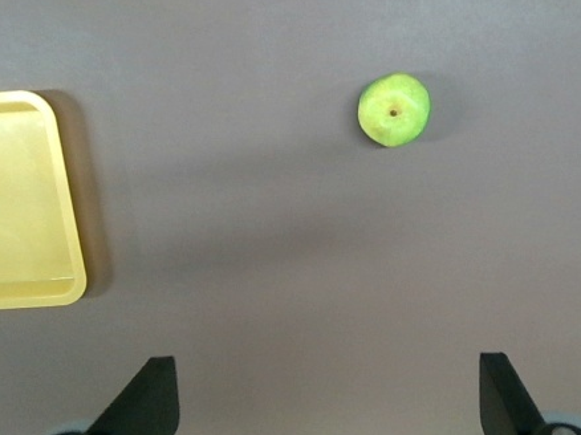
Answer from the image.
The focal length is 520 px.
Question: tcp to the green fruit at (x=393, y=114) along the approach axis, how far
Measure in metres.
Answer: 0.379

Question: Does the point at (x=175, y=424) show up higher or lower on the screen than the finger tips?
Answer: lower

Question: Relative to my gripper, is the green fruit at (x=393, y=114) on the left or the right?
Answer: right

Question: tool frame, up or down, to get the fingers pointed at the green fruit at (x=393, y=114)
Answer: up

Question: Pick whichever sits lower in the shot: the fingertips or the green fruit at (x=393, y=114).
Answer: the fingertips

